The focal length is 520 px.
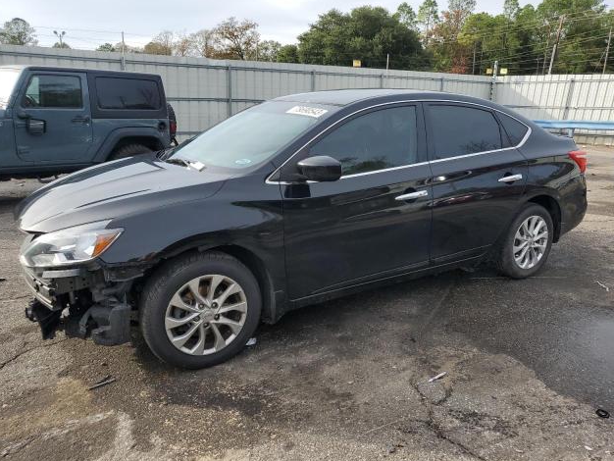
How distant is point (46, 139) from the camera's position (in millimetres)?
7442

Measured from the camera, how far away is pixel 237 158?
355cm

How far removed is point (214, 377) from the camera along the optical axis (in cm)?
310

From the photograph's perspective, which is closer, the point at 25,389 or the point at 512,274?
the point at 25,389

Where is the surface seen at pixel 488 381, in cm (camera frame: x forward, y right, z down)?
(310, 109, 90)

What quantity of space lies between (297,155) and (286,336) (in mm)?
1274

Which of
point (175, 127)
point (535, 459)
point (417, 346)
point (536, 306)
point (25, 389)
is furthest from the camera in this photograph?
point (175, 127)

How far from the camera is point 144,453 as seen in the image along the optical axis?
2.45 metres

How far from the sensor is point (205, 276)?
3.05 m

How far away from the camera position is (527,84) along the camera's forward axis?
2195cm

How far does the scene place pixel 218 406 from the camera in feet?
9.26

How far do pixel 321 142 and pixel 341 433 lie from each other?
1837mm

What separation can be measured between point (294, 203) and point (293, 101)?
3.92 ft

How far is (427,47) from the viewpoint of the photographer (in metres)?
72.6

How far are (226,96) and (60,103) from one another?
27.3ft

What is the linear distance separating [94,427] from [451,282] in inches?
128

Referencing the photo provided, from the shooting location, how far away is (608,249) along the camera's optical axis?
229 inches

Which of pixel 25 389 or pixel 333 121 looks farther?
pixel 333 121

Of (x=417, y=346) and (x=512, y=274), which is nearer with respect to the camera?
(x=417, y=346)

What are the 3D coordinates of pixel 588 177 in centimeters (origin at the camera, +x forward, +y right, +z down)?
(1112, 607, -115)

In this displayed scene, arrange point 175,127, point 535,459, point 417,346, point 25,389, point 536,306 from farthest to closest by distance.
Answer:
1. point 175,127
2. point 536,306
3. point 417,346
4. point 25,389
5. point 535,459

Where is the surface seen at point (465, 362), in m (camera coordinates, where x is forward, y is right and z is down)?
(3.32, 1.02, 0.85)

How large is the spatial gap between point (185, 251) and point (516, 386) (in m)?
2.11
